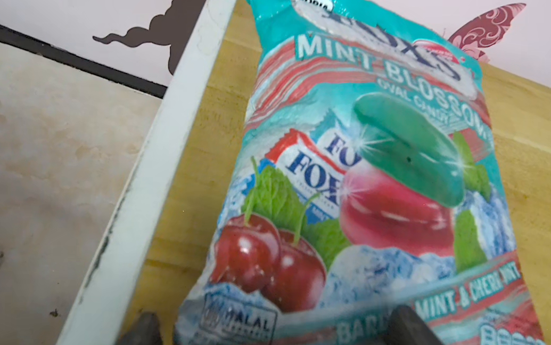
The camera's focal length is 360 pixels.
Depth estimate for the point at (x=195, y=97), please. 0.12 m
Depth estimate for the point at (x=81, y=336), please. 0.08 m
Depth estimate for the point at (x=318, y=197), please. 0.11 m
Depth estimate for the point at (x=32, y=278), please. 0.40 m
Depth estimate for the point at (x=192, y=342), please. 0.09 m
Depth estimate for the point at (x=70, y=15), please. 0.50 m
